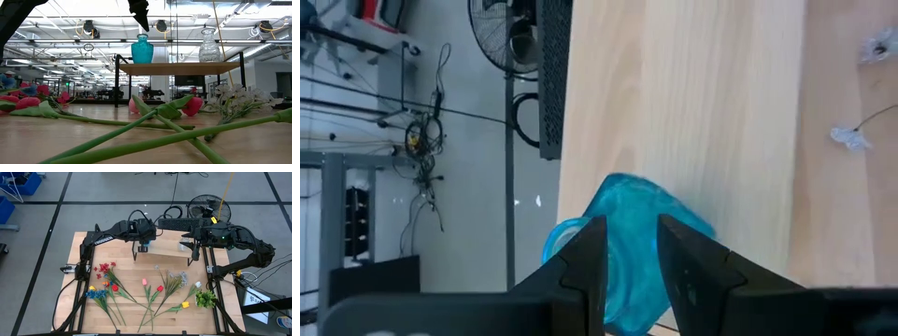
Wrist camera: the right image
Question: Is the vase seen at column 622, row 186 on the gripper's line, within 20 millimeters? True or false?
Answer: True

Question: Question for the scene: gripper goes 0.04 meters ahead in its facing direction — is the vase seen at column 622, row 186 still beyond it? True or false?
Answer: True

